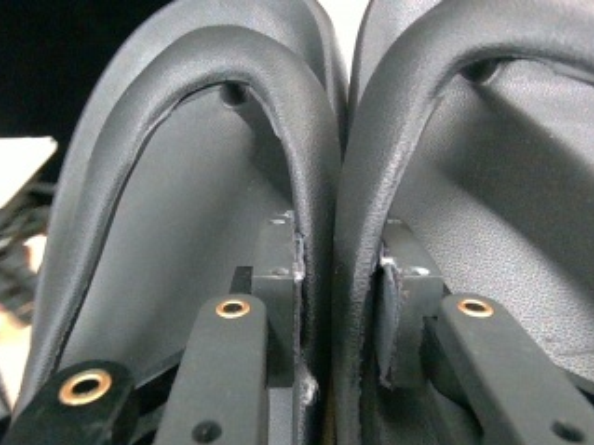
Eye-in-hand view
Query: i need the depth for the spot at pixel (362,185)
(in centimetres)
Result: Approximately 9 centimetres
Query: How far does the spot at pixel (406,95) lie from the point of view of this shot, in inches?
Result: Approximately 4 inches
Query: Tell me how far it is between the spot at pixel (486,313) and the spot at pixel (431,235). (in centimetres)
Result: Approximately 6 centimetres
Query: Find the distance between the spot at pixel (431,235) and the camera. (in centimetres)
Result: Approximately 13 centimetres
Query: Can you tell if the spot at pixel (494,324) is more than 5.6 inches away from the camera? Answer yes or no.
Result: No
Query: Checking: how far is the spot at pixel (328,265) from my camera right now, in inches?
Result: Approximately 4 inches
